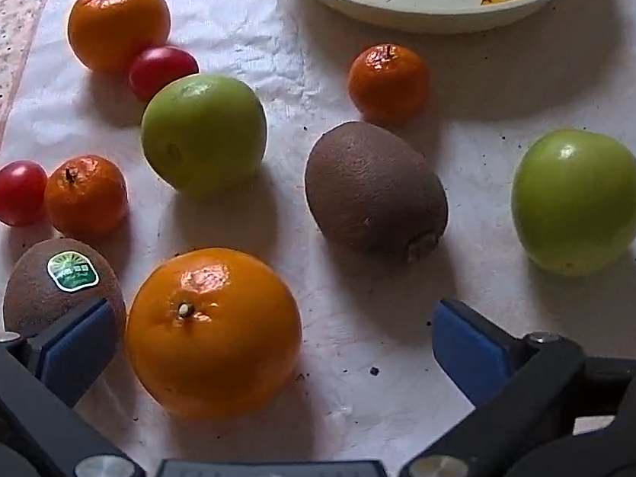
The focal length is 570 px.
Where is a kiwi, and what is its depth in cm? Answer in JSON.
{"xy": [377, 200], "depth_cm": 19.9}
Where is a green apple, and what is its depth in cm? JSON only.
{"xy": [580, 186], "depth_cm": 17.4}
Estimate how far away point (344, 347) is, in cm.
20.4
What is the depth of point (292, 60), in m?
0.29
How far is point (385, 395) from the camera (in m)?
0.19
